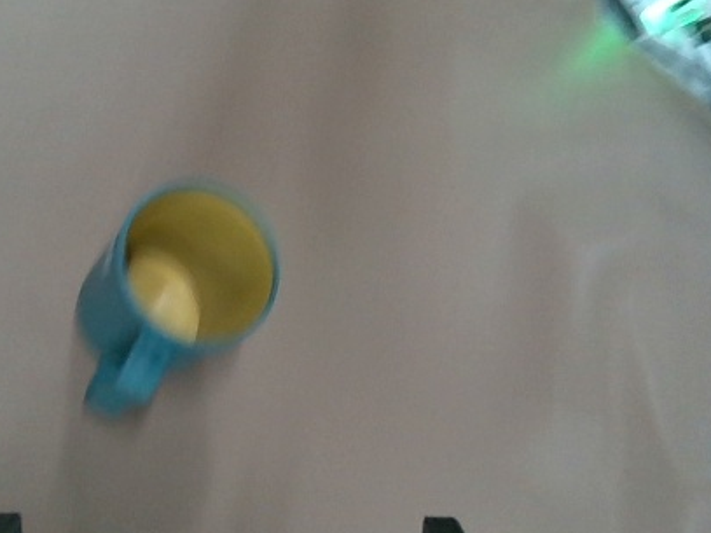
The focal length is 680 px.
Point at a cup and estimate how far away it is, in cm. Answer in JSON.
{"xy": [184, 282], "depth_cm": 39.2}
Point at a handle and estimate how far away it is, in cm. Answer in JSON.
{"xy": [126, 380], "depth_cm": 31.9}
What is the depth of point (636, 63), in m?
0.806
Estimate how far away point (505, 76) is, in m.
0.662
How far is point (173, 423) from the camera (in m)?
0.384
